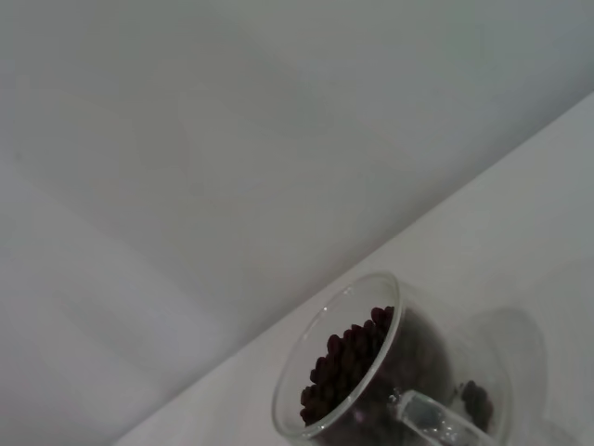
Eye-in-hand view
Kindly provide the distance between the beans at <348, 357> and the surface at <280, 99>.
22.7 cm

Kindly provide the distance between the surface at <108, 323> and the surface at <273, 53>.
36.3 cm

Kindly provide the distance between the surface at <107, 75> and the surface at <170, 310>.
25.4 cm

